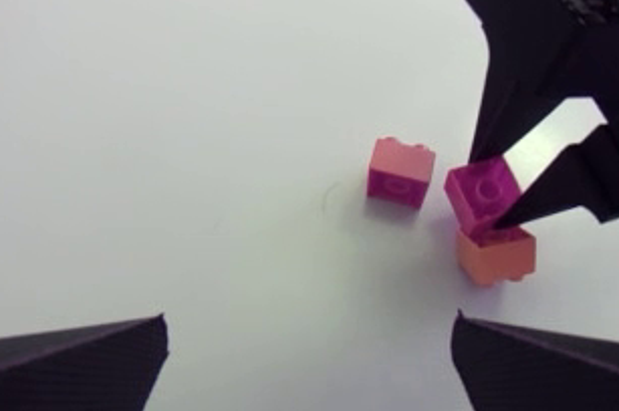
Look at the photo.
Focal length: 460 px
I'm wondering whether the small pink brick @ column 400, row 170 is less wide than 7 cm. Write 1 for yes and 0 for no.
1
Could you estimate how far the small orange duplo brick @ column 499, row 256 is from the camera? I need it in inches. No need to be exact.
8 in
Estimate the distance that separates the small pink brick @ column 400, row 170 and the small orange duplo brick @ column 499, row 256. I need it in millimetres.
65 mm
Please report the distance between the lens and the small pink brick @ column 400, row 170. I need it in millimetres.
224 mm
